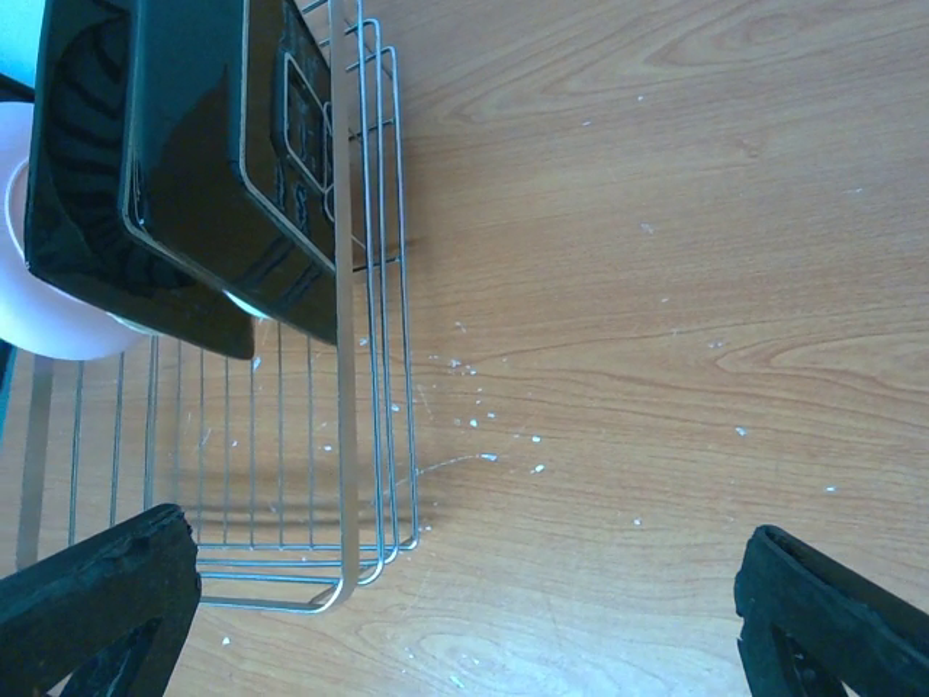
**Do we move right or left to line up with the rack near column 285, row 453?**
left

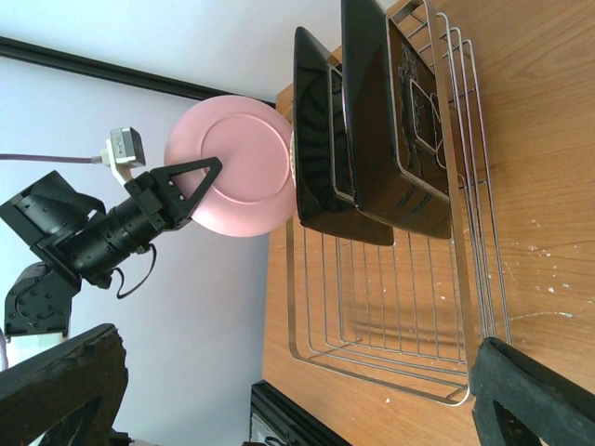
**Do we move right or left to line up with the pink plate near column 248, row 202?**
left

